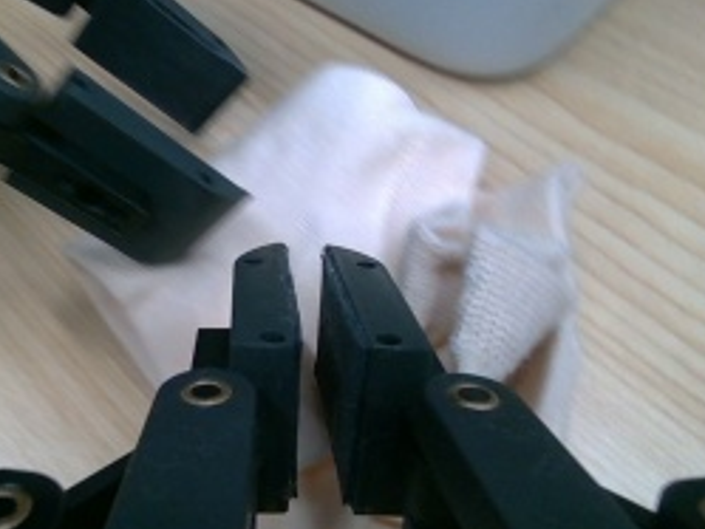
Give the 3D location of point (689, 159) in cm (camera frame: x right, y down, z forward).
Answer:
(9.0, -2.8, 18.4)

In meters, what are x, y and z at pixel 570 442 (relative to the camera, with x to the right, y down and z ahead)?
(0.044, 0.037, 0.135)

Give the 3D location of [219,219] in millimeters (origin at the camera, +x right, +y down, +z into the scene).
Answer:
(-23, -8, 105)

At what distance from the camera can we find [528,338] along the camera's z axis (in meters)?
0.10

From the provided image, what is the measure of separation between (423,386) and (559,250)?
0.05 metres

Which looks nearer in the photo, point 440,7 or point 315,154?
point 315,154

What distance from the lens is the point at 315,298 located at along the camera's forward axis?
104 millimetres

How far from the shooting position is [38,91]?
9.0 cm

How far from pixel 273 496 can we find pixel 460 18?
0.14 m

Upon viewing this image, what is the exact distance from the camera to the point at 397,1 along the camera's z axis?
0.583 feet

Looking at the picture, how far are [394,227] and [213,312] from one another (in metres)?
0.04

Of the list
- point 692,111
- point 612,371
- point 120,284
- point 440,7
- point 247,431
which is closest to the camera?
point 247,431

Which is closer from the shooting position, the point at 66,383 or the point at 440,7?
the point at 66,383

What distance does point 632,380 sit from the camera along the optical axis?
14.5cm

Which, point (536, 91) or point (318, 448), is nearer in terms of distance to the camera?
point (318, 448)

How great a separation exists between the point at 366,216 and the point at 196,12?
0.382 ft

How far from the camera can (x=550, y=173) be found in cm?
13.0

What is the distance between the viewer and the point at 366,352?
2.83 inches

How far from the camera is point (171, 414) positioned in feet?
0.20

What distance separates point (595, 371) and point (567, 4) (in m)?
0.10

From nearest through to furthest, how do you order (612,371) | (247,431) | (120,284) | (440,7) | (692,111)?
1. (247,431)
2. (120,284)
3. (612,371)
4. (440,7)
5. (692,111)

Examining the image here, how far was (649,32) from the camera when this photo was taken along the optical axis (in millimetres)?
212
